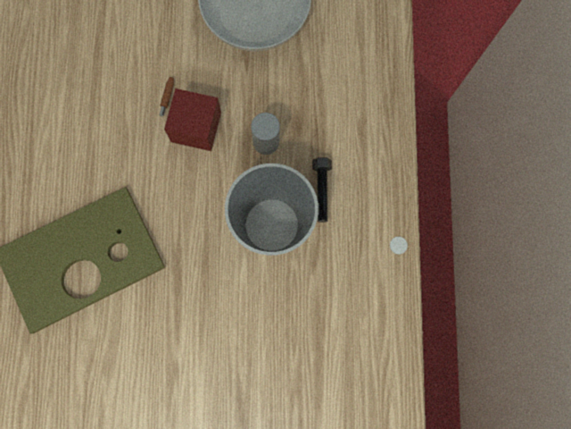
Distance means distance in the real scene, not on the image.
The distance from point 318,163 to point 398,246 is 12.3 cm.
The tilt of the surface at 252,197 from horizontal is 82°.
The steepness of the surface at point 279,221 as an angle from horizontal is 0°.
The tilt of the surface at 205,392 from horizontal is 0°.
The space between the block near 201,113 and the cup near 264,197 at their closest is 6.8 cm.
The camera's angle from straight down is 11°.
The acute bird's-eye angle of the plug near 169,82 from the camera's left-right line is 77°.
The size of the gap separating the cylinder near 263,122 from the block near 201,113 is 4.1 cm.
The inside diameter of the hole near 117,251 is 2.1 cm.
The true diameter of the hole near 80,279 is 4.1 cm.
